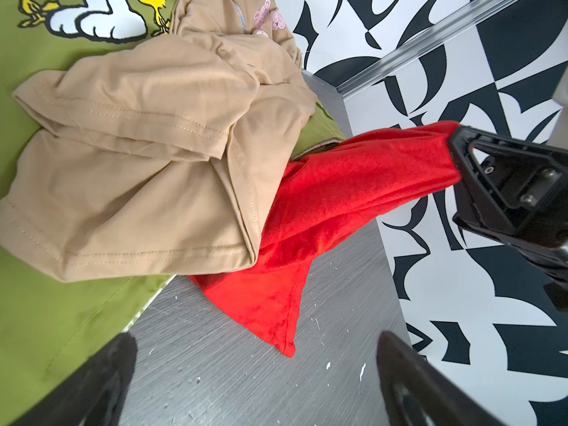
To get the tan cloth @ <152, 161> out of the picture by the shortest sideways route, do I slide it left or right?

left

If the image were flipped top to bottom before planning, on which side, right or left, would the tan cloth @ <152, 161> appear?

left

